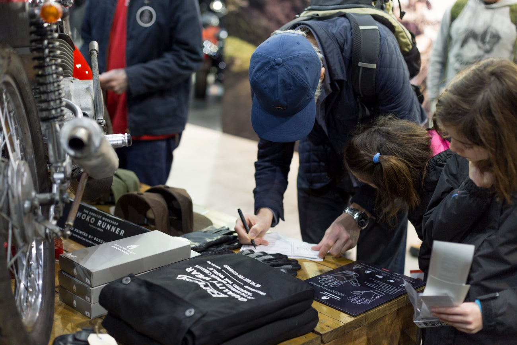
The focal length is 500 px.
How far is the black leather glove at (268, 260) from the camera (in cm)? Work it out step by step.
Edge pixels: (240, 251), (297, 274)
Real size ≈ 18.8 cm
Apparent size = √((297 - 240)² + (274 - 251)²) = 61 px
Depth = focal length × real size / apparent size = 500 × 18.8 / 61 = 154.1 cm
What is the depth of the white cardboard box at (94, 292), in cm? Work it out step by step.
Edge pixels: (58, 275), (199, 254)
Real size ≈ 35.2 cm
Apparent size = √((199 - 58)² + (275 - 254)²) = 143 px
Depth = focal length × real size / apparent size = 500 × 35.2 / 143 = 123.1 cm
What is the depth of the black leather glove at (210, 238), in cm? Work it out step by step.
Edge pixels: (180, 236), (240, 246)
Real size ≈ 20.4 cm
Apparent size = √((240 - 180)² + (246 - 236)²) = 61 px
Depth = focal length × real size / apparent size = 500 × 20.4 / 61 = 167.2 cm
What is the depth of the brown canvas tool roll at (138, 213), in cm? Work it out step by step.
Edge pixels: (115, 205), (168, 222)
Real size ≈ 20.5 cm
Apparent size = √((168 - 115)² + (222 - 205)²) = 56 px
Depth = focal length × real size / apparent size = 500 × 20.5 / 56 = 183.0 cm
